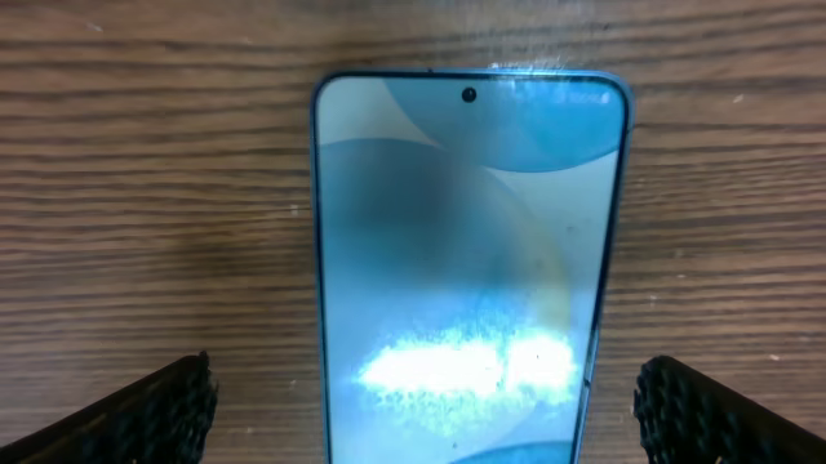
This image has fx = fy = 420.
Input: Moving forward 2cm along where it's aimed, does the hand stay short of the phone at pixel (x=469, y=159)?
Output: yes
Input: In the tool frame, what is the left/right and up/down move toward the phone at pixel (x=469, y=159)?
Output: right 0.6in / up 1.7in
